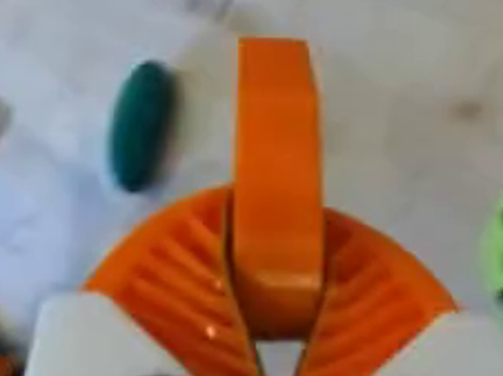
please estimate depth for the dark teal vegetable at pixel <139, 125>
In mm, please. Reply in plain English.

The camera is separated from the dark teal vegetable at pixel <139, 125> by 542 millimetres.

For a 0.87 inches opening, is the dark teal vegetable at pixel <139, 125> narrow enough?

nope

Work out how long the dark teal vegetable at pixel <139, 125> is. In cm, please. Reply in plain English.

A ruler laid along the dark teal vegetable at pixel <139, 125> would read about 8.9 centimetres.

